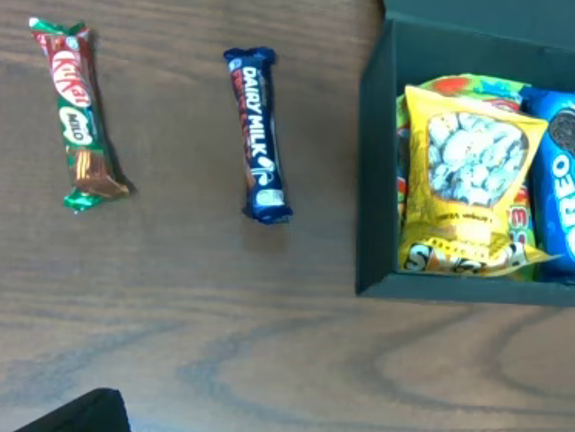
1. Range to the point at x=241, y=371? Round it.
34 cm
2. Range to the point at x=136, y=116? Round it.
39 cm
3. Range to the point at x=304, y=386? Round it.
34 cm
